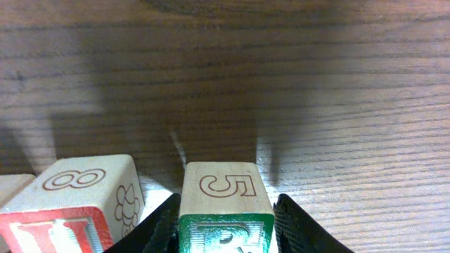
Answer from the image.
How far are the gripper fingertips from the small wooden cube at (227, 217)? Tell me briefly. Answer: From the fingertips, the distance to the small wooden cube at (227, 217) comes to 2.5 centimeters.
